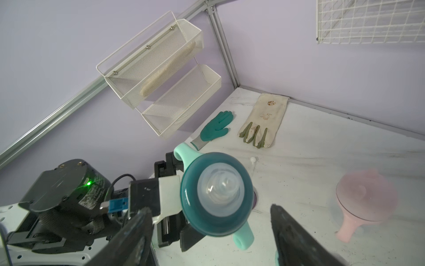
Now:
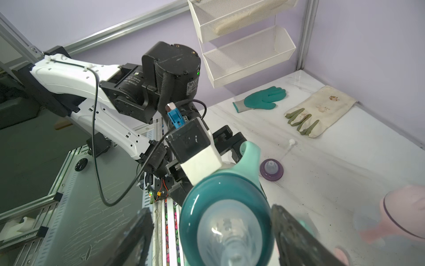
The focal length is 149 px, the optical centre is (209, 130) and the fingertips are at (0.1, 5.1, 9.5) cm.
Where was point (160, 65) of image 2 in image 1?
[34, 207]
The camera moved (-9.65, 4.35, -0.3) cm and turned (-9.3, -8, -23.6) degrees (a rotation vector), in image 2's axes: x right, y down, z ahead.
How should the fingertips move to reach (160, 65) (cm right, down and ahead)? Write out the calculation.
In image 1: (34, 207)
Lens distortion: small
With the camera's turn undone = (34, 207) rotated by (9.3, 8, 23.6) degrees = (72, 112)
Parallax in x = 72 - 160 = -88 px
Pixels from centre = 72 - 209 = -137 px
Depth = (focal length * move right - pixels from centre * move ahead) / parallax = (149 * (-9.65) - (-137) * (-0.3)) / (-88) = (-1437.85 - 41.1) / (-88) = -1478.95 / (-88) = 16.8 cm
Right of the camera ~ -5.6 cm
Down from the camera ~ -6.8 cm
Offset = (right, down, depth) - fingertips = (-5.6, -6.8, 16.8) - (0.1, 5.1, 9.5) = (-5.7, -11.9, 7.3) cm
Between the fingers? no
